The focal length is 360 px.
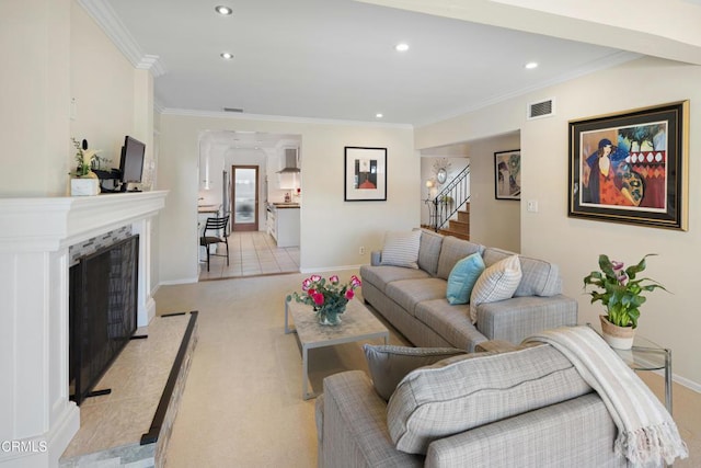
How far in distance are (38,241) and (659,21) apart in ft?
10.9

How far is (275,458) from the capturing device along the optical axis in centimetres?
193

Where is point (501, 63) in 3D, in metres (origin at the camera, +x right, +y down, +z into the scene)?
(1.35, -1.53, 3.23)

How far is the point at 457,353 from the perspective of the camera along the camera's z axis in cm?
136

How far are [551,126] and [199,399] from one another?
3.97 m

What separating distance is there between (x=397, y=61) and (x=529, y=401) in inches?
117

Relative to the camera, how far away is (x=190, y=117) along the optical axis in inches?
208

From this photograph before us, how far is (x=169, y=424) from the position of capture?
81.0 inches

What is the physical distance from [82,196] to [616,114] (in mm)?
3855

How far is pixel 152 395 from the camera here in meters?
2.11

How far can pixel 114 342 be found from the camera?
254 cm

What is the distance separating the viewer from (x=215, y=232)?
27.3 feet

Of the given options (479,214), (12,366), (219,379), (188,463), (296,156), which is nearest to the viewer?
(12,366)

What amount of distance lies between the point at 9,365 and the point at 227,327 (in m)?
2.21

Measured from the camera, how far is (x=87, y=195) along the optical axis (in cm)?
191

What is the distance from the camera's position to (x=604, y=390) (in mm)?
1120

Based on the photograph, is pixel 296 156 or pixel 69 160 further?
pixel 296 156

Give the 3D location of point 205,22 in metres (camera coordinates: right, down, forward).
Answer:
(-1.00, -1.46, 2.49)

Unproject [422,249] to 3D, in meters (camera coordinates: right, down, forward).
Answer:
(0.83, 0.18, 4.20)

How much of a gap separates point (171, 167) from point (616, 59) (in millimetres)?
5352

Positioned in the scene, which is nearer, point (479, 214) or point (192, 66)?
point (192, 66)

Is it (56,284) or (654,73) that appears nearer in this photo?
(56,284)

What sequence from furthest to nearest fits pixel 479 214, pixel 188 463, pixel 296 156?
pixel 296 156, pixel 479 214, pixel 188 463
